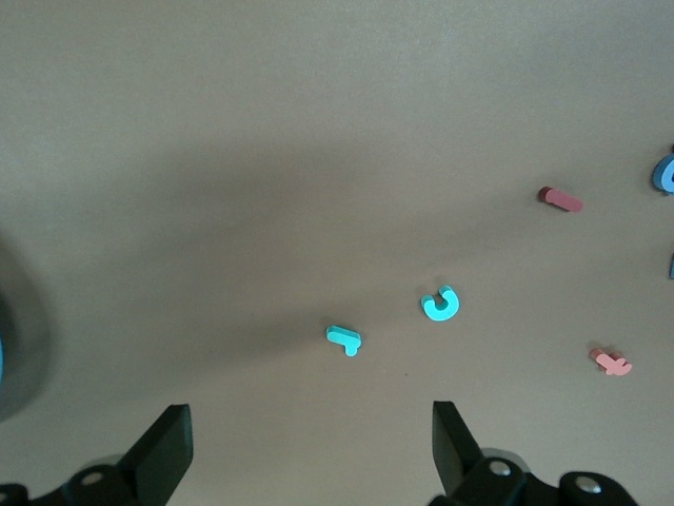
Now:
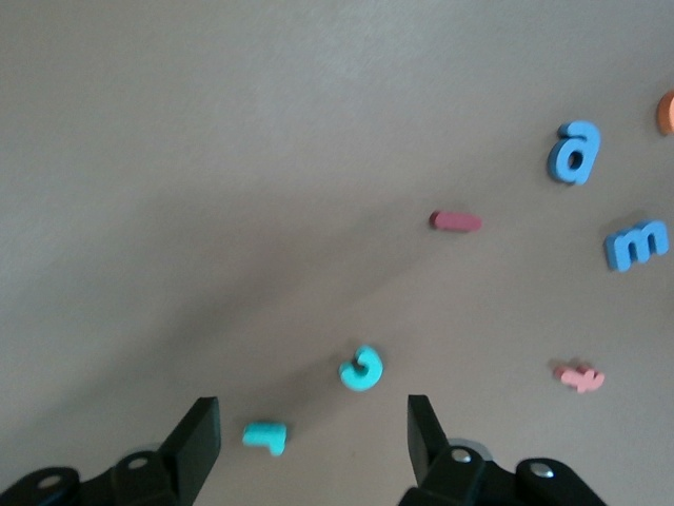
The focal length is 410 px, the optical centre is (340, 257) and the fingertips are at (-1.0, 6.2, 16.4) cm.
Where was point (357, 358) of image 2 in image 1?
[441, 294]
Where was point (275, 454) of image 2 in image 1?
[349, 355]
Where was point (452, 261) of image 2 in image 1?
[544, 233]
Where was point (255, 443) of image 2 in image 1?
[335, 341]
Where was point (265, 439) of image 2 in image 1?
[344, 340]
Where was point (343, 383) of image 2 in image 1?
[424, 311]
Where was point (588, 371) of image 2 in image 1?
[619, 359]
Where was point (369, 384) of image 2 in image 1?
[443, 317]
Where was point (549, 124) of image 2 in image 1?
[667, 137]
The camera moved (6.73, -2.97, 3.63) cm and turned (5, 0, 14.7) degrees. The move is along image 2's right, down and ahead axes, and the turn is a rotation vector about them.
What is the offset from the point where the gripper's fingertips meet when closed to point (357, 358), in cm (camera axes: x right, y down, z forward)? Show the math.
Same point in image 1: (441, 294)
Lens distortion: small
Without the rotation = (441, 294) rotated by (-5, 0, -14.7) degrees = (453, 303)
Parallax in x = 453 − 357 = 96 px
Pixels from centre = 453 − 340 = 113 px
Depth = (focal length × move right − pixels from centre × move ahead) / parallax = (410 × 6.73 − 113 × 3.63) / 96 = (2759.3 − 410.19) / 96 = 2349.11 / 96 = 24.5 cm
Right of the camera = (x − centre x) × depth / focal length = (357 − 340) × 24.5 / 410 = 1.0 cm
Down from the camera = (y − centre y) × depth / focal length = (358 − 257) × 24.5 / 410 = 6.0 cm
From the fingertips = (right, down, depth) − fingertips = (1.0, 6.0, 24.5) − (-1.0, 6.2, 16.4) = (2.0, -0.2, 8.1) cm
Between the fingers? no
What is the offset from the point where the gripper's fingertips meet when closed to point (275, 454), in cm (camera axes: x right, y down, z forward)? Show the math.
Same point in image 1: (349, 355)
Lens distortion: small
Without the rotation = (349, 355) rotated by (-5, 0, -14.7) degrees = (379, 388)
Parallax in x = 379 − 275 = 104 px
Pixels from centre = 379 − 340 = 39 px
Depth = (focal length × move right − pixels from centre × move ahead) / parallax = (410 × 6.73 − 39 × 3.63) / 104 = (2759.3 − 141.57) / 104 = 2617.73 / 104 = 25.2 cm
Right of the camera = (x − centre x) × depth / focal length = (275 − 340) × 25.2 / 410 = -4.0 cm
Down from the camera = (y − centre y) × depth / focal length = (454 − 257) × 25.2 / 410 = 12.1 cm
From the fingertips = (right, down, depth) − fingertips = (-4.0, 12.1, 25.2) − (-1.0, 6.2, 16.4) = (-3.0, 5.9, 8.8) cm
Between the fingers? no
